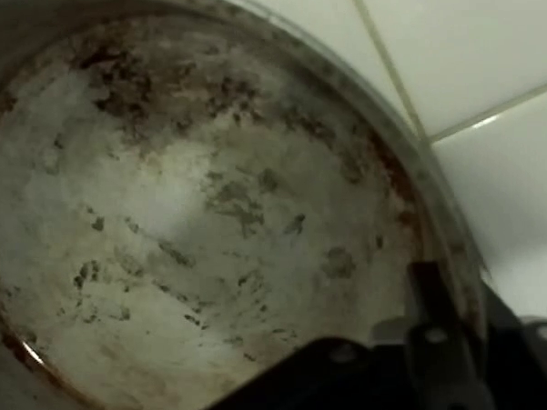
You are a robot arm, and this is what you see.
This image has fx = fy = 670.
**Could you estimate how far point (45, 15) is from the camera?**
0.168 meters.

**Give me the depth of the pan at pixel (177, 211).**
0.206 meters.

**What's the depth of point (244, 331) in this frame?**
0.212 meters.

